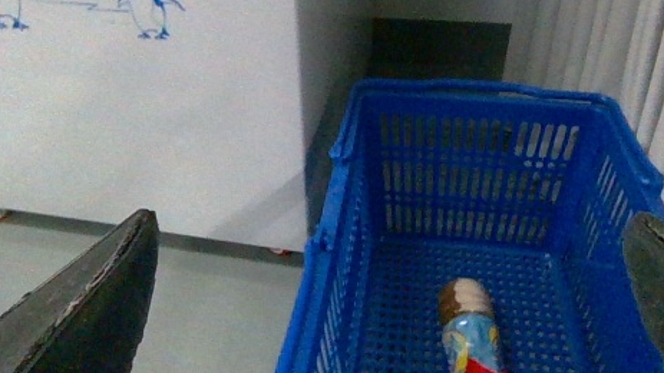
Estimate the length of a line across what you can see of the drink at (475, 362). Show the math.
Actual span ≈ 5.5 cm
Edge pixels: (450, 369), (501, 356)
Apparent span = √((501 − 450)² + (369 − 356)²) = 53 px
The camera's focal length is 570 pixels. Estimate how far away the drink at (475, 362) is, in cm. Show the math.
Depth = focal length × actual span / apparent span = 570 × 5.5 / 53 = 59.2 cm
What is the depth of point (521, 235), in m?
0.760
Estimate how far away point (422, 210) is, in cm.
76.3
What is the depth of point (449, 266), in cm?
74.4
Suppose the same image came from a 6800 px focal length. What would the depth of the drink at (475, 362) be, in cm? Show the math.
Depth = focal length × actual span / apparent span = 6800 × 5.5 / 53 = 705.7 cm
